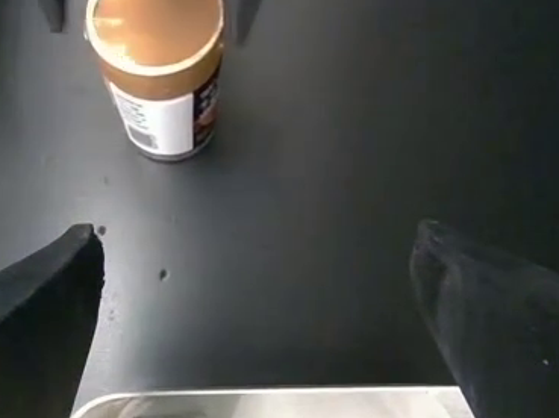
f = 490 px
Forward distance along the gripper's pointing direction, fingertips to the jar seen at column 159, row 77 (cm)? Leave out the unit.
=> 9.9
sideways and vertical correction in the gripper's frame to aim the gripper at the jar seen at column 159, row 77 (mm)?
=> left by 31 and up by 21
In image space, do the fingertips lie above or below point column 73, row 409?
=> above
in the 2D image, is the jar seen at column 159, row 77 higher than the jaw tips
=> yes
